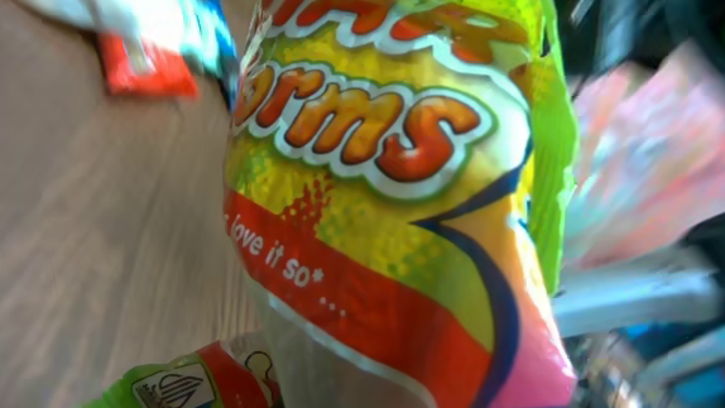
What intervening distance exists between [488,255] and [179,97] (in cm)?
49.5

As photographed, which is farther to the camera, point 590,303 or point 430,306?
point 590,303

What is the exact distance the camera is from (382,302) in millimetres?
68

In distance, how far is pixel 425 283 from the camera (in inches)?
2.61

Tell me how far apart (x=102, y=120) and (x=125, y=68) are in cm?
6.0

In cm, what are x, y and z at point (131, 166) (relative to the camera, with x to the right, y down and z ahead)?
(-21.3, -3.5, 37.8)

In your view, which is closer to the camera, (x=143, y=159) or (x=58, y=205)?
(x=58, y=205)

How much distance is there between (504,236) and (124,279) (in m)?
0.333

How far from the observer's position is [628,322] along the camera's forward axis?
387 mm

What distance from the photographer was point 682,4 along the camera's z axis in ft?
0.706

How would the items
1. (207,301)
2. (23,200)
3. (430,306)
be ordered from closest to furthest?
(430,306) < (23,200) < (207,301)

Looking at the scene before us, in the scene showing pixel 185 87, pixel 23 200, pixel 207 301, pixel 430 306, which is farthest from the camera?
pixel 185 87

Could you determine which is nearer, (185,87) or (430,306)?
(430,306)

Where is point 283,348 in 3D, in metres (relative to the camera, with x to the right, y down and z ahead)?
(-0.014, 0.026, 0.075)

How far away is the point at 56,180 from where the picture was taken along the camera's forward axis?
316mm

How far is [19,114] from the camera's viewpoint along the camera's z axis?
0.320m

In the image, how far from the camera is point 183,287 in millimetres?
357

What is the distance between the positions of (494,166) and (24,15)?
0.476 m

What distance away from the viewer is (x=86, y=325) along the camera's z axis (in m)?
0.281

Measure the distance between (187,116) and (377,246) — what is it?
0.468 m

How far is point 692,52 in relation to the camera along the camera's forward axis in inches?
9.36

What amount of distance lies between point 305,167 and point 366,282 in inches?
0.96

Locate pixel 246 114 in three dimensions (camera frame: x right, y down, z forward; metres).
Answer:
(-0.024, -0.019, 0.086)
